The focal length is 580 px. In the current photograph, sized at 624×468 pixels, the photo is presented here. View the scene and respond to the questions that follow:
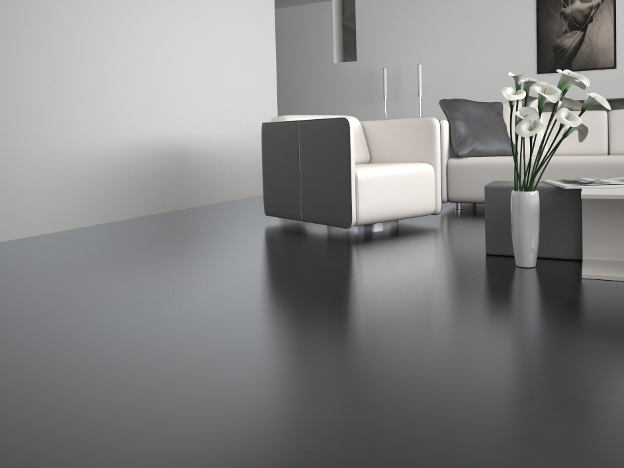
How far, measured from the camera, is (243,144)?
18.0 ft

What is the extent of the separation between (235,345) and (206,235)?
1.86 meters

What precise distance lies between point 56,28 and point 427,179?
2.52 metres

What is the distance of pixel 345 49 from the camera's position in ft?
23.9

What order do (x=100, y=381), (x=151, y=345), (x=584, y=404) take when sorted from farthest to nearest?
(x=151, y=345), (x=100, y=381), (x=584, y=404)

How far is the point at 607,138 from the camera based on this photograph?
4.24 meters

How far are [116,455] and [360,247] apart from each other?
1.96 meters

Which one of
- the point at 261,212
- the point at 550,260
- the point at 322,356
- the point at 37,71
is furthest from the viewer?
the point at 261,212

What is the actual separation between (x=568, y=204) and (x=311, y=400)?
1697mm

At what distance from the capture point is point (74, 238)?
3.44 meters

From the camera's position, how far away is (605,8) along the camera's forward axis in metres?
5.63

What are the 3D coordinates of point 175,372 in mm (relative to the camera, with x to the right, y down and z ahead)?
(-325, 326, 1441)

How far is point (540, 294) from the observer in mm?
2013

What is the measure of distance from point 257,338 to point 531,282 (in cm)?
109

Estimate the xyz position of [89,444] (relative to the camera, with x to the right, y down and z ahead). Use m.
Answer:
(-0.41, 0.38, 1.12)

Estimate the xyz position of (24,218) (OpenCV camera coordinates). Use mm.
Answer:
(-1723, -96, 3504)

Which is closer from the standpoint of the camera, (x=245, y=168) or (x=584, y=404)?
(x=584, y=404)

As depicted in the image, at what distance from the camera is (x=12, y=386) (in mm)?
1383

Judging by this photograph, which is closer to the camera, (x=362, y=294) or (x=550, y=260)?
(x=362, y=294)

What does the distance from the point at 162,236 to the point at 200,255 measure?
673 millimetres

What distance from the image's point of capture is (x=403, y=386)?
133 centimetres

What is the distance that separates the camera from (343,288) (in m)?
2.16

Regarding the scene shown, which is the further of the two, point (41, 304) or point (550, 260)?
point (550, 260)
